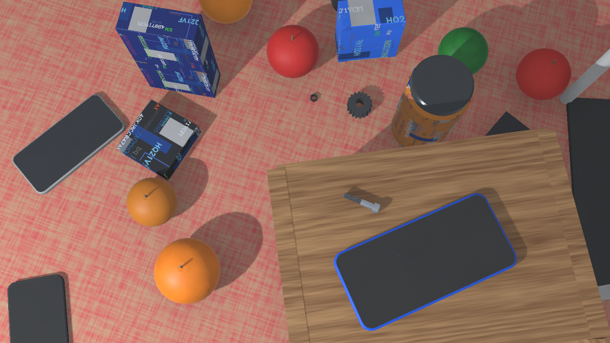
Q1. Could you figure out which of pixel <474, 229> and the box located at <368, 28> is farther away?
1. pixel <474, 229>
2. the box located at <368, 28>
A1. 2. the box located at <368, 28>

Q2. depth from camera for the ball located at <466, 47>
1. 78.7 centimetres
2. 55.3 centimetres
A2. 1. 78.7 centimetres

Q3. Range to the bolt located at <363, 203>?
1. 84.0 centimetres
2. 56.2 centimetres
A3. 2. 56.2 centimetres

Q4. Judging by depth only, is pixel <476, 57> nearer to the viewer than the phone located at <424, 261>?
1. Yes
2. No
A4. 2. No

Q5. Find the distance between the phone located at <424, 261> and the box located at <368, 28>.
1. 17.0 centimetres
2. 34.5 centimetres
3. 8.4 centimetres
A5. 2. 34.5 centimetres

